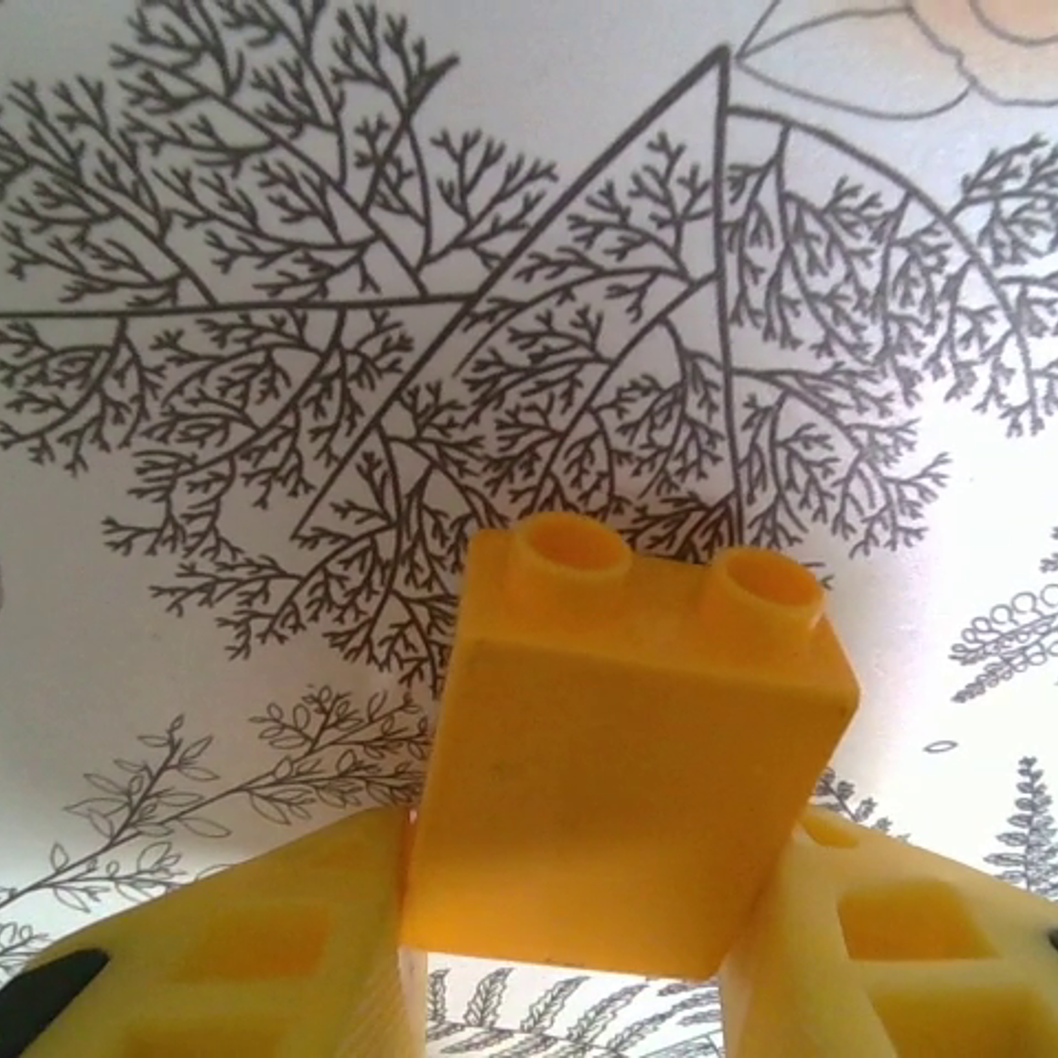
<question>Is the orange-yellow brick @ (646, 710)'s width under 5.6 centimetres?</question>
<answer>yes</answer>
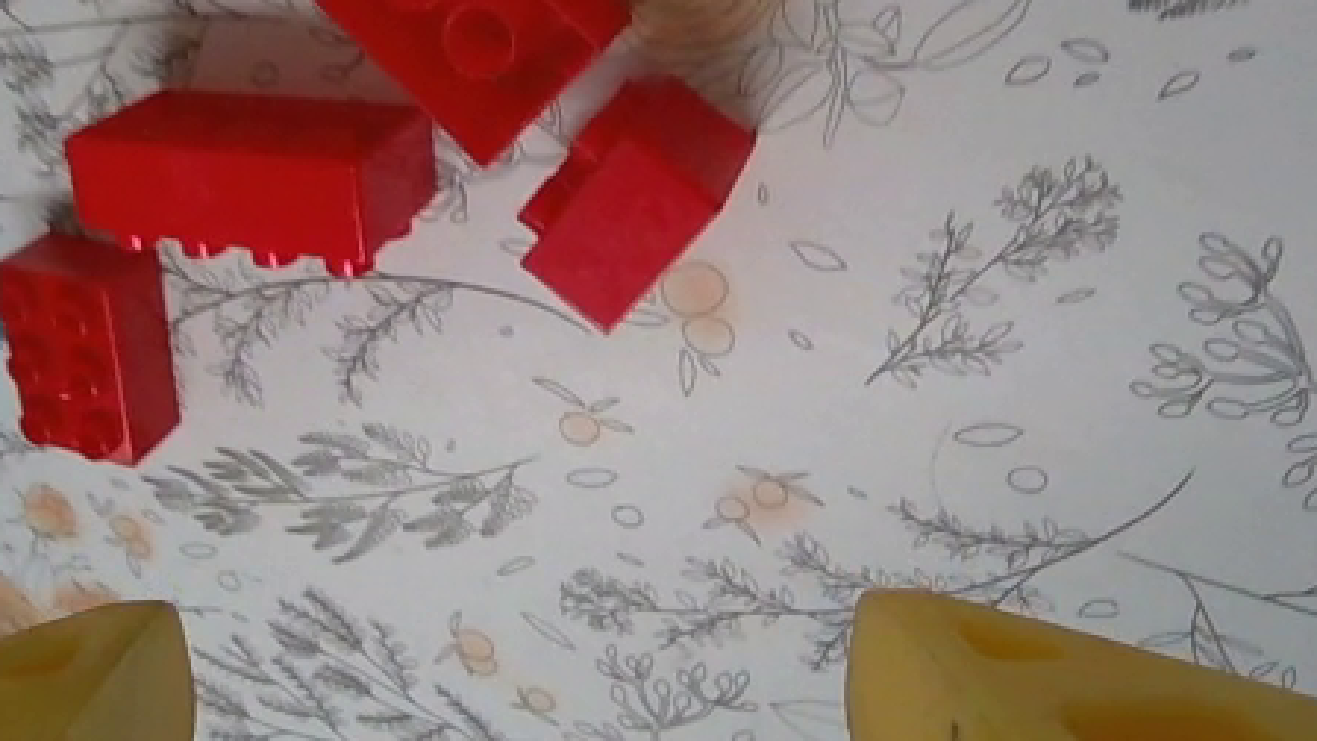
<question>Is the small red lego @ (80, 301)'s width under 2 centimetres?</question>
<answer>no</answer>
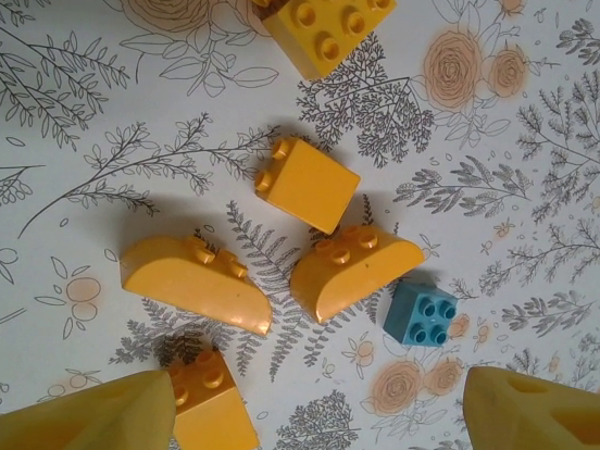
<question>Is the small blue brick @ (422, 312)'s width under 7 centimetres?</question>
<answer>yes</answer>
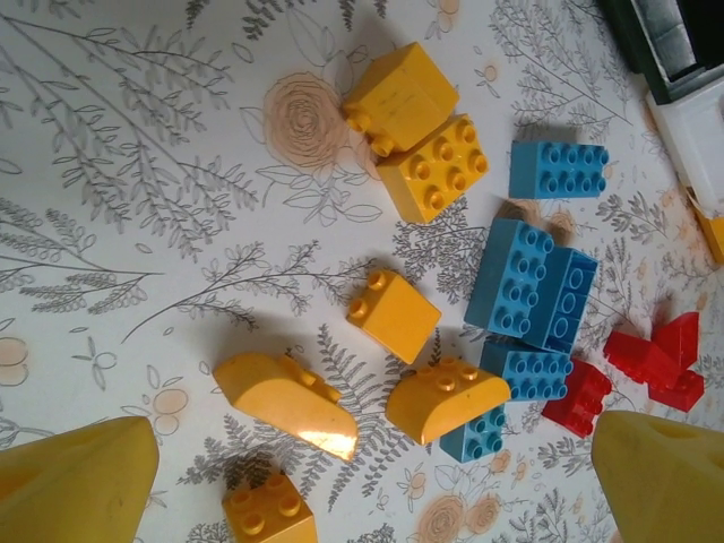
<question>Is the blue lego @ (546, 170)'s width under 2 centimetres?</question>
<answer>no</answer>
